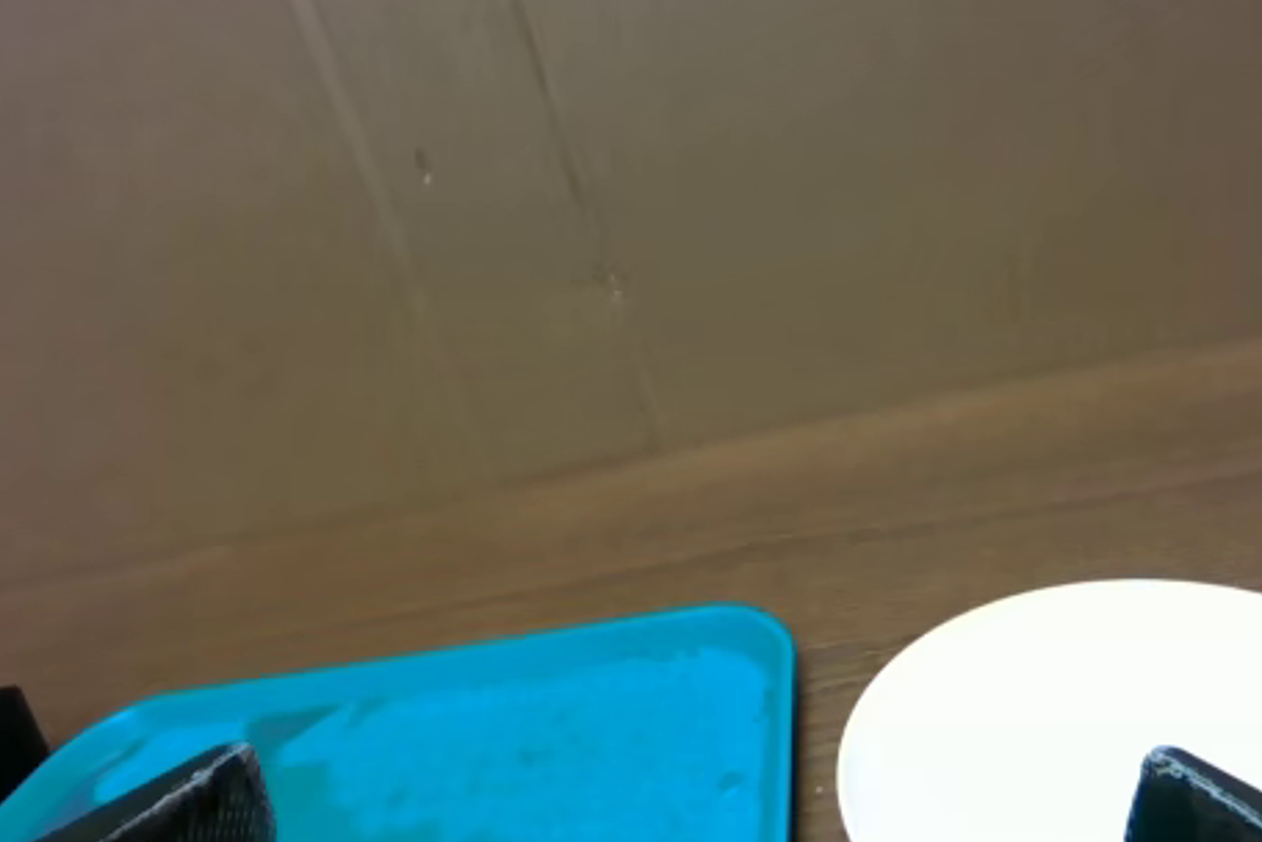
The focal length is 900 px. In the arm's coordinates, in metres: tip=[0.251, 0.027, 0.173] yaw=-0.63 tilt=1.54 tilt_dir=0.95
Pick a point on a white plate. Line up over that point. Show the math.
White plate: pixel (1014, 715)
Where the gripper would land: below the picture
Error right in the picture ≈ 0.068 m
Error up in the picture ≈ 0.183 m
Picture right, in the arm's axes = (cos(yaw), sin(yaw)) = (cos(-0.63), sin(-0.63)) = (0.808, -0.589)
Picture up, in the arm's axes = (-sin(yaw), cos(yaw)) = (0.589, 0.808)
Move = error right × picture right + error up × picture up = 0.068 × (0.808, -0.589) + 0.183 × (0.589, 0.808) = (0.163, 0.108) m
Target = tip + move = (0.251, 0.027) + (0.163, 0.108) = (0.414, 0.135) m
Length of the move = √(0.163² + 0.108²) = 0.196 m
Already lined up (within 0.02 m)? 0.196 ≥ 0.02, so no
